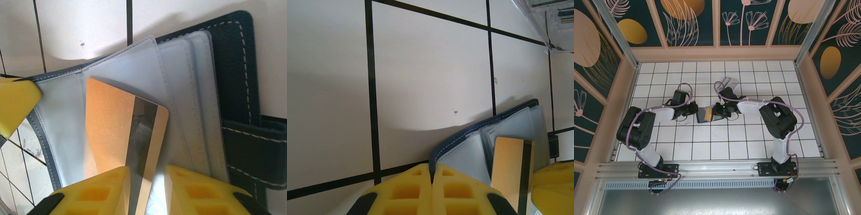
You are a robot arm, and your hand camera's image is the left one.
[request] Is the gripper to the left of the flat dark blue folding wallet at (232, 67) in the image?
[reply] Yep
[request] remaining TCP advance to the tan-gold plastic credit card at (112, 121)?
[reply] 0.022 metres
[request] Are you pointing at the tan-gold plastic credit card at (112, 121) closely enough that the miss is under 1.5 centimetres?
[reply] Nope
